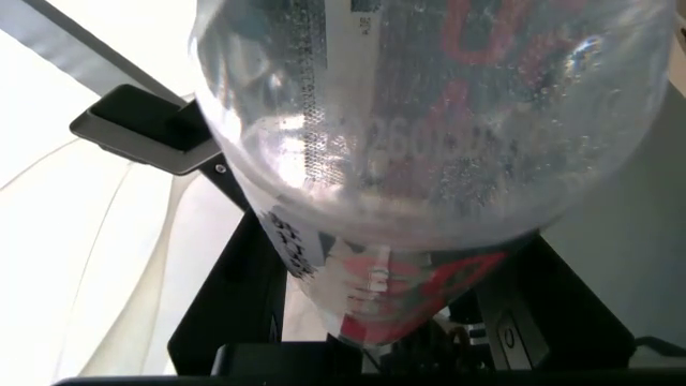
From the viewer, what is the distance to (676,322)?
1.01m

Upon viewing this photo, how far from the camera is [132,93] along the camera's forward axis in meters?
0.26

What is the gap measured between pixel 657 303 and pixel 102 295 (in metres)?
1.92

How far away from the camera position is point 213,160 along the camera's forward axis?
0.25 meters

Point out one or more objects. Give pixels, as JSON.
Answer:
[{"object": "clear bottle", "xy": [430, 128]}]

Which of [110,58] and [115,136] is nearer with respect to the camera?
[115,136]

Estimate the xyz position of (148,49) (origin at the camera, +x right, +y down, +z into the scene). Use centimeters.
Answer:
(-74.7, -54.9, 133.7)

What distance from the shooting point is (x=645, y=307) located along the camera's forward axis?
1084mm

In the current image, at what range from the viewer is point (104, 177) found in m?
1.40

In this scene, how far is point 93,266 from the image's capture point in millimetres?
1324

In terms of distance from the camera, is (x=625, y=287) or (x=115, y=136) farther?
(x=625, y=287)

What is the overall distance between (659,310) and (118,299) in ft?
6.20

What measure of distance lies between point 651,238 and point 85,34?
2104mm

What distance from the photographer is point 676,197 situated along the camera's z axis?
1.21 meters

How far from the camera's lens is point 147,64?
52.34 inches

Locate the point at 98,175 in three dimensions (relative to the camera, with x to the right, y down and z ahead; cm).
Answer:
(-97.6, -6.6, 138.4)

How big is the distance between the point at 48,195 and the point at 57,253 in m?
0.21
